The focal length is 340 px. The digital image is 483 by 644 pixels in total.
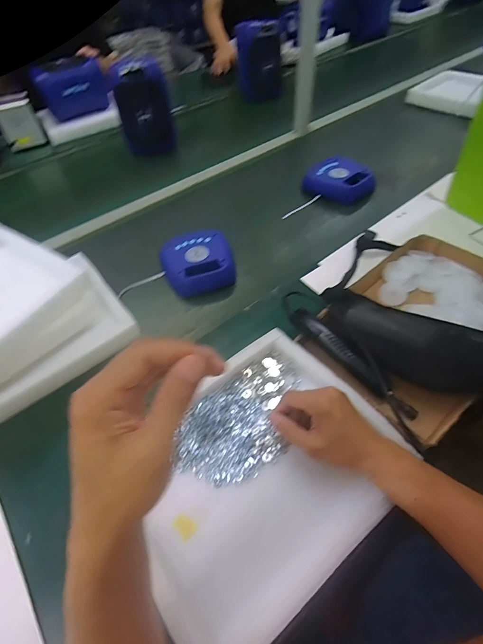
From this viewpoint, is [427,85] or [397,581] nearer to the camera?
[397,581]

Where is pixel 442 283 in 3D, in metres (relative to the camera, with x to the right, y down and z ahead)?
(0.383, -0.073, 0.640)

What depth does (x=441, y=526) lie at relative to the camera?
1.262ft

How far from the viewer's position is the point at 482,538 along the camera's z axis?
367mm

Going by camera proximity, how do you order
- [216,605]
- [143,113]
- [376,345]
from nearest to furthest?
[216,605], [376,345], [143,113]

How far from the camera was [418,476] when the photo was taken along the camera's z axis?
1.299 feet

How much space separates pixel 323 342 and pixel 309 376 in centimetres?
6.9

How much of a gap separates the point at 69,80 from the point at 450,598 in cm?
178.5

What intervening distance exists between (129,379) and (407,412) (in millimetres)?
448

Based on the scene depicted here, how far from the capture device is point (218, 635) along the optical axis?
358 millimetres

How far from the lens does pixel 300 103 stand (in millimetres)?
1089

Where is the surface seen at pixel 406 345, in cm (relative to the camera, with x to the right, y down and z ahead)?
(27.0, 3.8, 54.8)

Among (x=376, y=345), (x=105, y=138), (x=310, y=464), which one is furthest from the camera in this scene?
(x=105, y=138)

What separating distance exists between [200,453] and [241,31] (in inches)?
59.74

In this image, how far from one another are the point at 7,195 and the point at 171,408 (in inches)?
54.79

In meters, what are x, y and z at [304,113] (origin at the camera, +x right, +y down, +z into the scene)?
(0.206, -0.683, 1.101)

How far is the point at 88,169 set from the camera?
1235mm

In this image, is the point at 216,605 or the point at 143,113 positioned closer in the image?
the point at 216,605

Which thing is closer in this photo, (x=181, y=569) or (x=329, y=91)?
(x=181, y=569)

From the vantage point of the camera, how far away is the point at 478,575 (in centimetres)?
37.3

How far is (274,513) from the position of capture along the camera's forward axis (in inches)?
17.24

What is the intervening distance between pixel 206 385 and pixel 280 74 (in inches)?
53.39

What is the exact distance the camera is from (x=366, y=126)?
1277 millimetres
